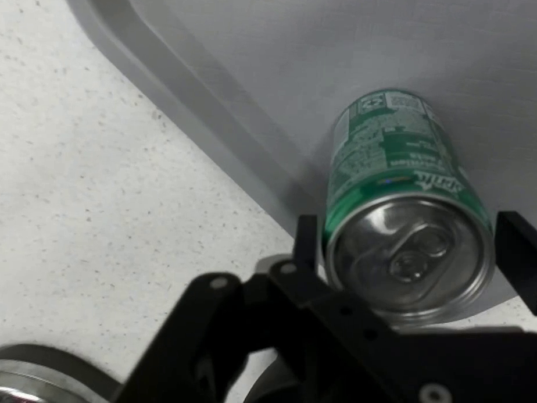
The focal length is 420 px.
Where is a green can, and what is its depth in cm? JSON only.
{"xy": [403, 184], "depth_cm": 13.1}
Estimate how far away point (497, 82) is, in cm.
20.9
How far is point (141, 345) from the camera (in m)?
0.330
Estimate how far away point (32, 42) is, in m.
0.211
